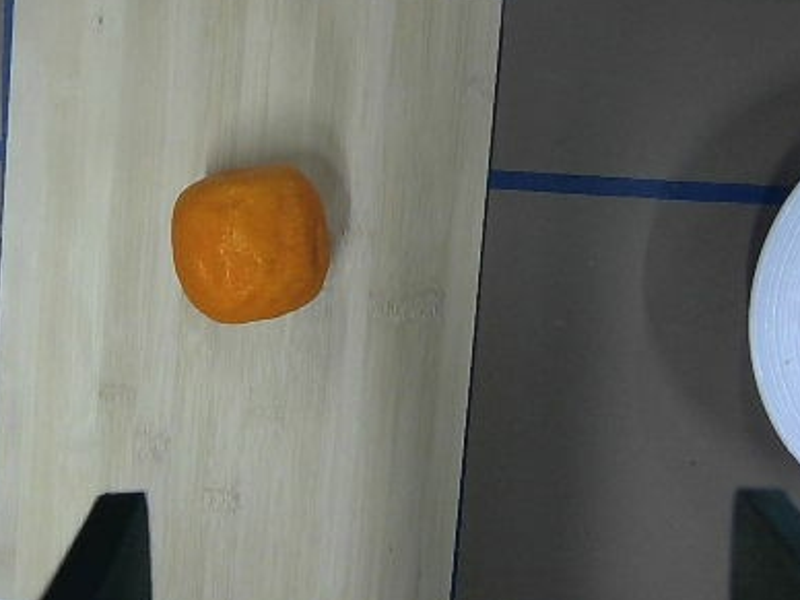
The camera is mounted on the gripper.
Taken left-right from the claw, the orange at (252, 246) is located 6 centimeters left.
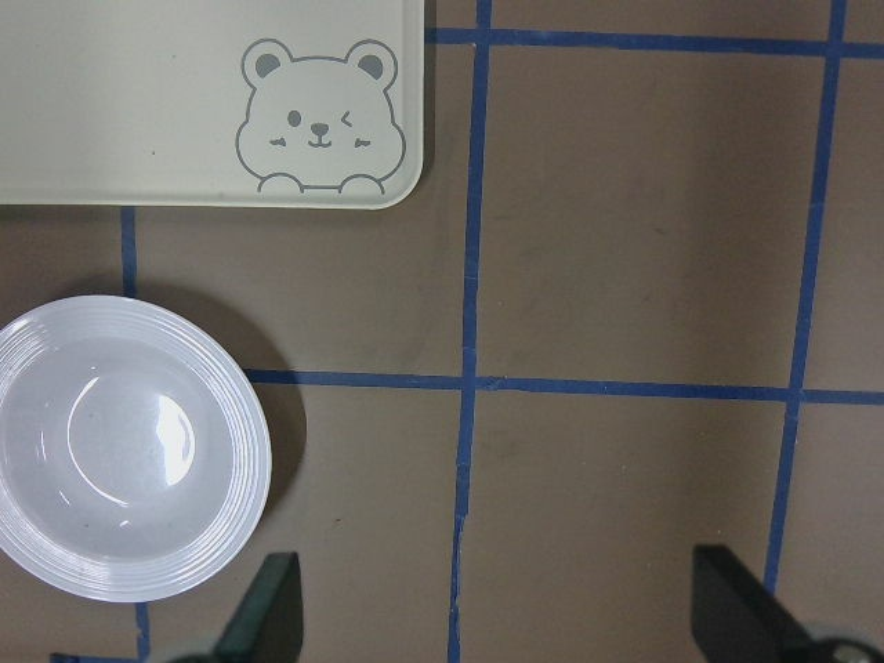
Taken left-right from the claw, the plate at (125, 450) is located 25 centimeters left.
